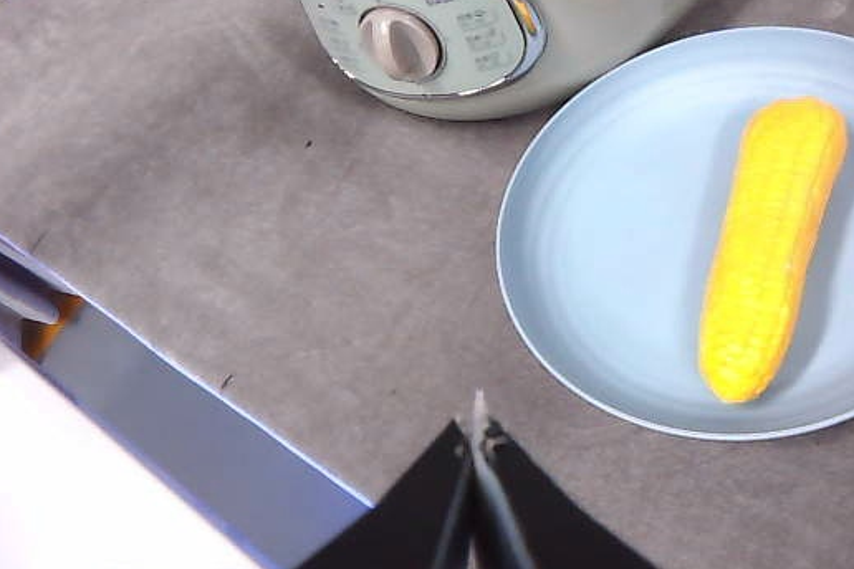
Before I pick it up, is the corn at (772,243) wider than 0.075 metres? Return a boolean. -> false
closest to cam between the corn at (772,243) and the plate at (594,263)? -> corn
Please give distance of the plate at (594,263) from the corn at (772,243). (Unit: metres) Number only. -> 0.086
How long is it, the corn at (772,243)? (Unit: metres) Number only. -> 0.130
